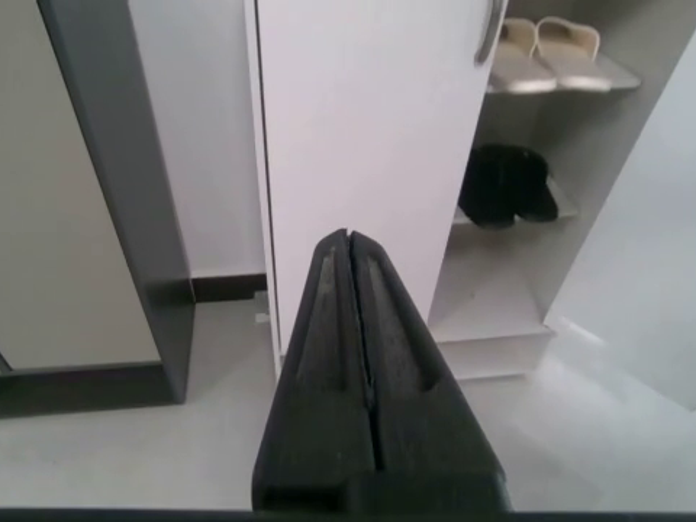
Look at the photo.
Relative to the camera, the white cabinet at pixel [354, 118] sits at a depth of 49 centimetres.
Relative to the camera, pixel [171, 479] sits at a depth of 73 centimetres.
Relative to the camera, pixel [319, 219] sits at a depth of 57 centimetres.
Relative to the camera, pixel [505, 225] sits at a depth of 69 centimetres.
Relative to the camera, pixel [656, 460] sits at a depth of 81 centimetres.
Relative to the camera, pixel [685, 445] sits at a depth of 84 centimetres.
